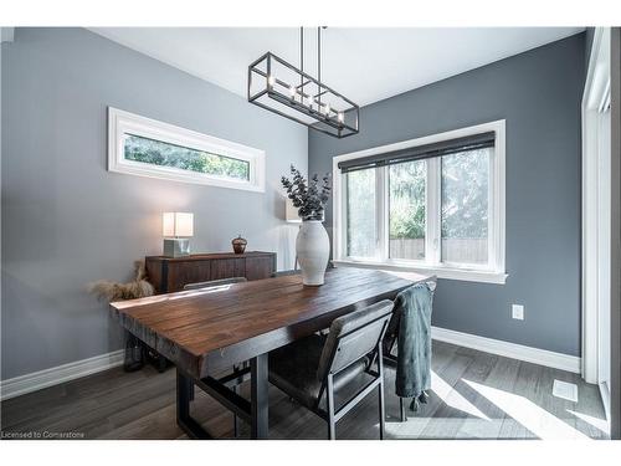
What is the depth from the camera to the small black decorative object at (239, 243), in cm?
293.4
